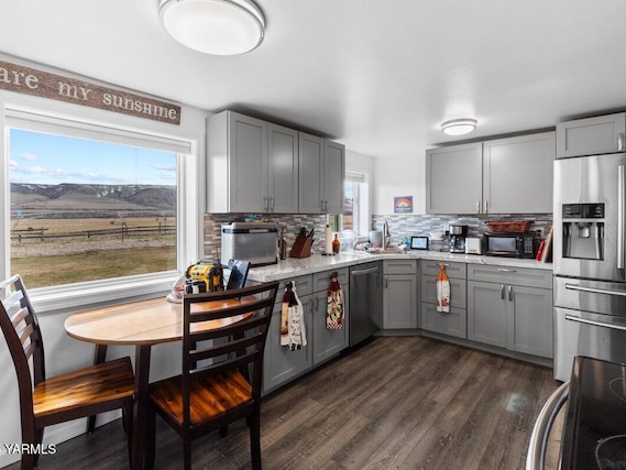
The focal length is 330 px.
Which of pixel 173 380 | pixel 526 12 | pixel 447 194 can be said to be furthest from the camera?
pixel 447 194

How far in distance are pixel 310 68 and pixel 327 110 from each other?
0.79 meters

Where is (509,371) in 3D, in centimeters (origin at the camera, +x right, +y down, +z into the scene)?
(175, 121, 298)

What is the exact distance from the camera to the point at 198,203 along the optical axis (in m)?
2.79

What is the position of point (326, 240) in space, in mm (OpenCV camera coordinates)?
(145, 59, 3694)

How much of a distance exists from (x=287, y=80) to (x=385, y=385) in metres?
2.41

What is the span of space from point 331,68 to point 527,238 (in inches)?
104

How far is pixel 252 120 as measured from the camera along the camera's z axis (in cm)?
279

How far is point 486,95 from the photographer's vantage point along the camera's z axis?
8.16 ft

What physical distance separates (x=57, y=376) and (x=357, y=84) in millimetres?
2486

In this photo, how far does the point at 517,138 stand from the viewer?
3385 millimetres

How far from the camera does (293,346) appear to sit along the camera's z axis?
8.42 ft

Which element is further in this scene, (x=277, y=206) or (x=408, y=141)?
(x=408, y=141)

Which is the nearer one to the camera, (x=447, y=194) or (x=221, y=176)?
(x=221, y=176)

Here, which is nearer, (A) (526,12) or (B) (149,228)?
(A) (526,12)

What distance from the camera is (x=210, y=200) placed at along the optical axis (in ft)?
9.19

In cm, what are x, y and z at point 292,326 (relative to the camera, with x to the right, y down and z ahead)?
(-16, 69, 254)

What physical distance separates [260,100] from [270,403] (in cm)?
228

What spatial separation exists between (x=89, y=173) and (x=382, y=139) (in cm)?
285

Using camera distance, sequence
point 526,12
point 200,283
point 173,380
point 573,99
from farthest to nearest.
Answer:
point 573,99 → point 200,283 → point 173,380 → point 526,12

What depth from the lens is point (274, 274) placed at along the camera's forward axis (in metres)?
2.48

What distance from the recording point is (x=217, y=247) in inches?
115

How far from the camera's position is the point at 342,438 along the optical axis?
206cm
